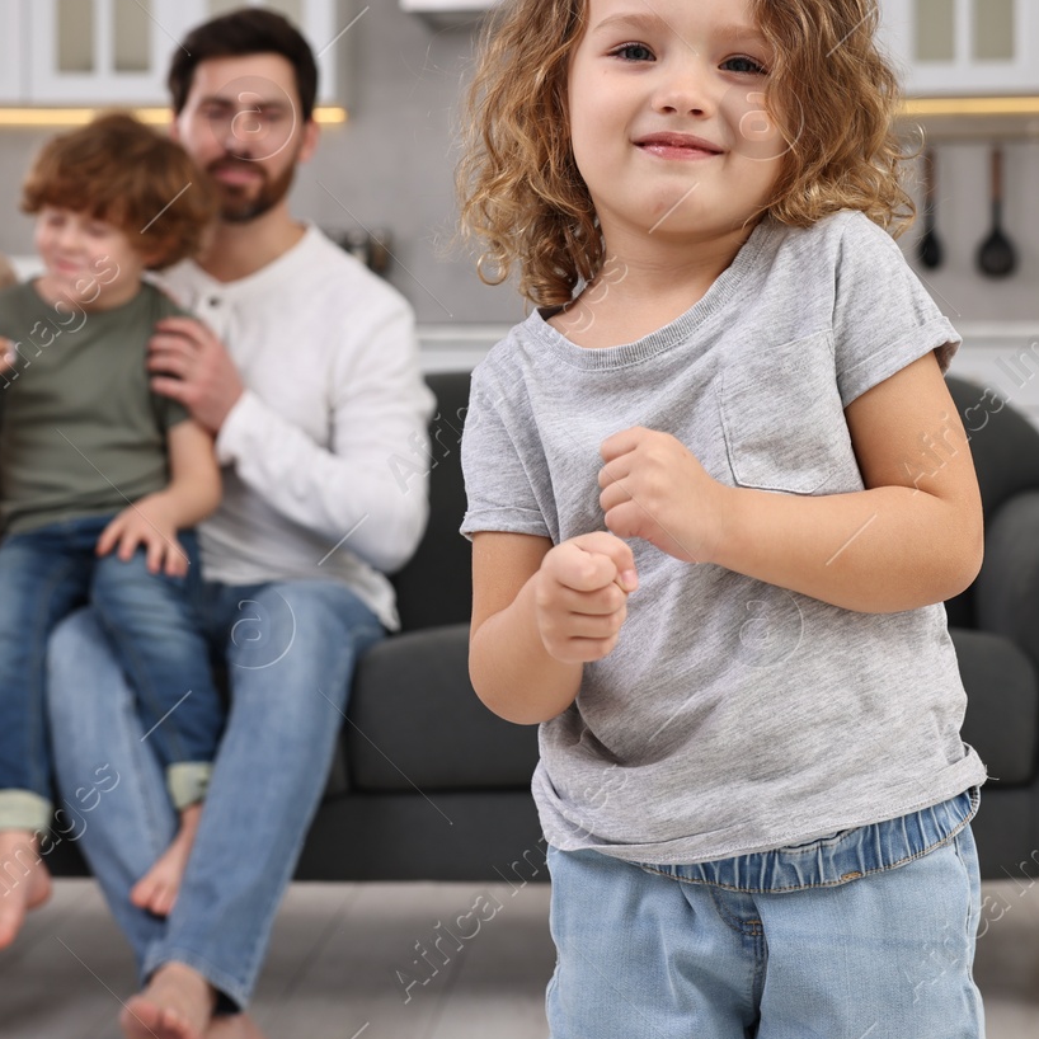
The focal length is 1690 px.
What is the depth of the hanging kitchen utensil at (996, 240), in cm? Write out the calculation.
Edges: (997, 142), (996, 279)
True size ≈ 35.1 cm
Apparent size = √((997 - 996)² + (279 - 142)²) = 137 px
Distance = focal length · true size / apparent size = 1690 · 35.1 / 137 = 433.0 cm
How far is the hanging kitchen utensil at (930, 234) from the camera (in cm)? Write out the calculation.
Edges: (930, 145), (930, 270)
True size ≈ 31.9 cm
Apparent size = 270 - 145 = 125 px
Distance = focal length · true size / apparent size = 1690 · 31.9 / 125 = 431.3 cm
